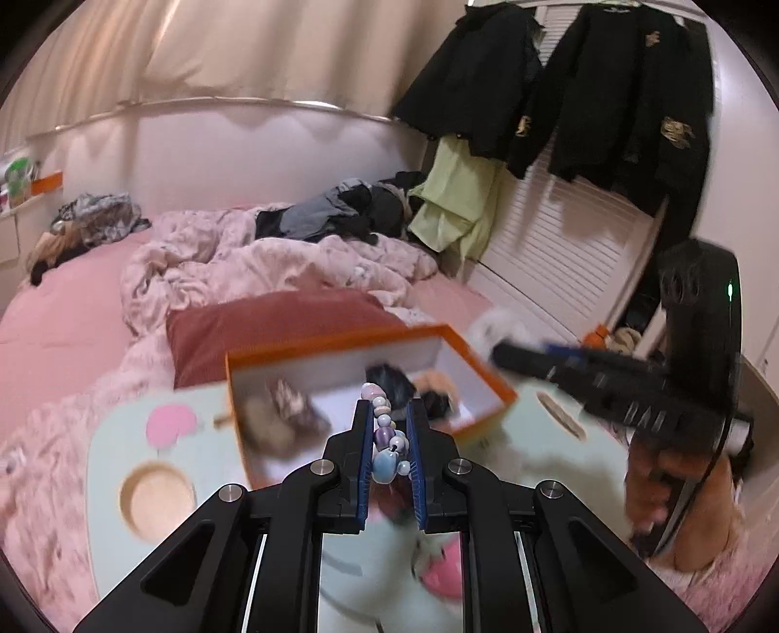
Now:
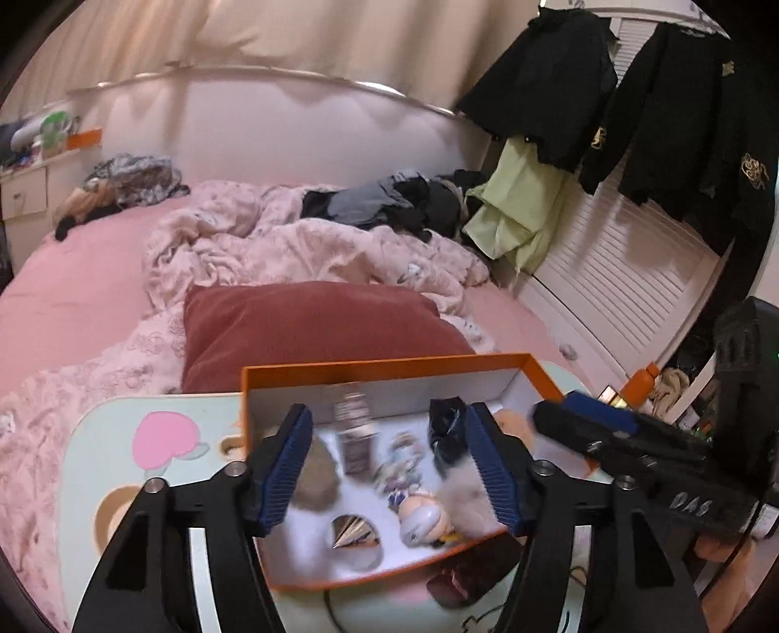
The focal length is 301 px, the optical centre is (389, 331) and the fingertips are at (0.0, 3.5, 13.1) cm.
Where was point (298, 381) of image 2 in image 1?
[269, 362]
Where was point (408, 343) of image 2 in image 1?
[351, 330]
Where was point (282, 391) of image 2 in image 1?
[255, 371]
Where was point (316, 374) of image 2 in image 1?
[282, 356]
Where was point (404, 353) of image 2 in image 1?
[345, 335]
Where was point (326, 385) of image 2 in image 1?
[287, 364]
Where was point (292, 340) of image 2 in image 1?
[259, 339]
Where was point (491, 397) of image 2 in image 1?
[422, 362]
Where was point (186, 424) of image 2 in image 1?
[184, 412]
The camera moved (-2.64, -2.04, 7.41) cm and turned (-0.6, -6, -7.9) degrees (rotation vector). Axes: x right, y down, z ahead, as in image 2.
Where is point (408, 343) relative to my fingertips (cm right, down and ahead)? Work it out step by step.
In image 1: (351, 330)
Lens distortion: small
Without the rotation = (351, 330) rotated by (0.6, 6, 7.9) degrees = (383, 324)
Disparity in x = 383 − 408 = -25 px
Pixels from centre = 383 − 389 = -6 px
Depth = (focal length × move right − pixels from centre × move ahead) / disparity = (301 × (-2.64) − (-6) × 7.41) / (-25) = (-794.64 − (-44.46)) / (-25) = -750.18 / (-25) = 30.0 cm
Right of the camera = (x − centre x) × depth / focal length = (408 − 389) × 30.0 / 301 = 1.9 cm
Down from the camera = (y − centre y) × depth / focal length = (343 − 331) × 30.0 / 301 = 1.2 cm
From the fingertips = (right, down, depth) − fingertips = (1.9, 1.2, 30.0) − (0.0, 3.5, 13.1) = (1.9, -2.3, 16.9) cm
Between the fingers? no
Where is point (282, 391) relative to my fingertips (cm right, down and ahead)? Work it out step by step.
In image 1: (255, 371)
Lens distortion: small
Without the rotation = (255, 371) rotated by (0.6, 6, 7.9) degrees = (287, 350)
Disparity in y = 350 − 391 = -41 px
Pixels from centre = 350 − 331 = 19 px
Depth = (focal length × move down − pixels from centre × move ahead) / disparity = (301 × (-2.04) − 19 × 7.41) / (-41) = (-614.04 − 140.79) / (-41) = -754.83 / (-41) = 18.4 cm
Right of the camera ≈ -6.9 cm
Down from the camera ≈ 3.9 cm
From the fingertips = (right, down, depth) − fingertips = (-6.9, 3.9, 18.4) − (0.0, 3.5, 13.1) = (-6.9, 0.4, 5.3) cm
Between the fingers? no
